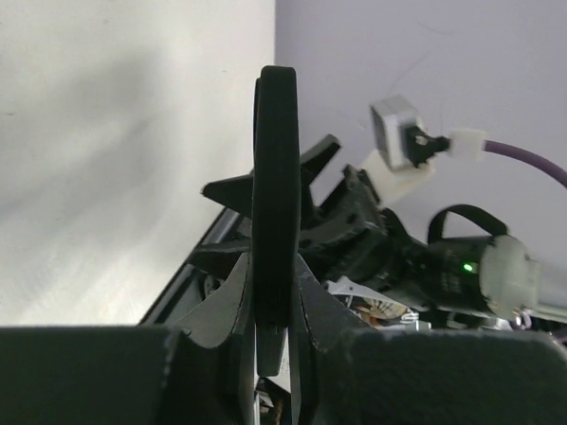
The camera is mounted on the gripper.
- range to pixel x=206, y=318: 3 in.
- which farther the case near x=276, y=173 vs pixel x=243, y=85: Pixel x=243, y=85.
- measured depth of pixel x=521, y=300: 10 in.
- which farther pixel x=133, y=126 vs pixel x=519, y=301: Pixel x=133, y=126.
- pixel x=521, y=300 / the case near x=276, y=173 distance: 9 in.
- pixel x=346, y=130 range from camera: 29 in.
